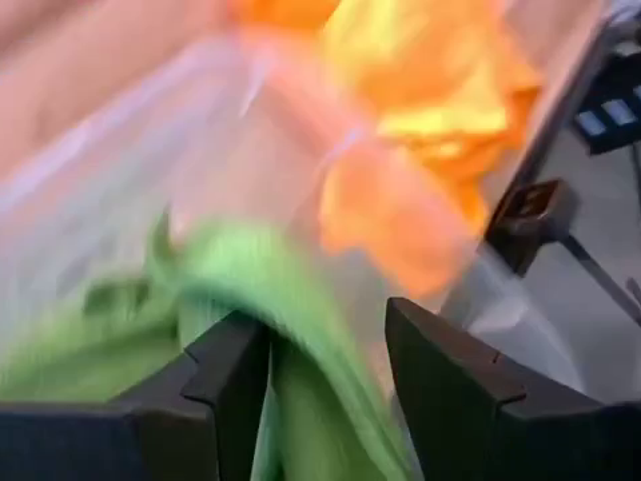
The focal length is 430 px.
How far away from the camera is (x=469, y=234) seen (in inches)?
12.74

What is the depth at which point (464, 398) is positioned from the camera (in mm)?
69

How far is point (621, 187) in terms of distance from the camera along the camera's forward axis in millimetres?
1969

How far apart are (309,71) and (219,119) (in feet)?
0.262

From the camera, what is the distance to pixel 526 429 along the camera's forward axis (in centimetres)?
5.4

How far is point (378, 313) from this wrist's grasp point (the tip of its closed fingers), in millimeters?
194

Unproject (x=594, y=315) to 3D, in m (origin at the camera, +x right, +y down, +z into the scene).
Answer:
(1.067, 0.295, 1.739)

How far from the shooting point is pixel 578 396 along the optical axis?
0.064 m

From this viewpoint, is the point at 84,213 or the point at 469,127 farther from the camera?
the point at 469,127

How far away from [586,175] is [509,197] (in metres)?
1.806

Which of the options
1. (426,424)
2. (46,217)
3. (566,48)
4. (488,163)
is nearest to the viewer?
(426,424)

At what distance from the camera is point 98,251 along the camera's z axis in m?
0.239

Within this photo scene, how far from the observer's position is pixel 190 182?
10.57 inches

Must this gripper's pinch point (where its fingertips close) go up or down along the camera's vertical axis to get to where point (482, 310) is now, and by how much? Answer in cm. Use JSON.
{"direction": "down", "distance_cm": 3.4}

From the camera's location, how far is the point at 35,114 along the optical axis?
23.6 cm

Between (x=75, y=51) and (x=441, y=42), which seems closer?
(x=75, y=51)

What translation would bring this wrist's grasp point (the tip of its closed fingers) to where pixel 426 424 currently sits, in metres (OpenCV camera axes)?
(0.017, 0.015, -0.026)

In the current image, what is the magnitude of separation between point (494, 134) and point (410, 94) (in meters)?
0.067

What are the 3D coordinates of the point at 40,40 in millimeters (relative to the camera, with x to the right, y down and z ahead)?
(-164, -117, 243)

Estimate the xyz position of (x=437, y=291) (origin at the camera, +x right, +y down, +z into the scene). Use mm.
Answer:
(86, 38, 325)

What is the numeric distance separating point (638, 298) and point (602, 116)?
60.79 inches

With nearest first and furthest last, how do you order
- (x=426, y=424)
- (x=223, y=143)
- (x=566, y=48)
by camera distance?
1. (x=426, y=424)
2. (x=223, y=143)
3. (x=566, y=48)

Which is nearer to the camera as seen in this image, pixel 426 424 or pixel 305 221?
pixel 426 424

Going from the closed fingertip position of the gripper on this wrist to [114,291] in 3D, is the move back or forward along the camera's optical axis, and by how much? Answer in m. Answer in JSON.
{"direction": "forward", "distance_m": 0.127}

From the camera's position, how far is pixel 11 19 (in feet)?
0.781

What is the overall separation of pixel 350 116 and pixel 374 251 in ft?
0.313

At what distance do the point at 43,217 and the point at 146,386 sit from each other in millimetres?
214
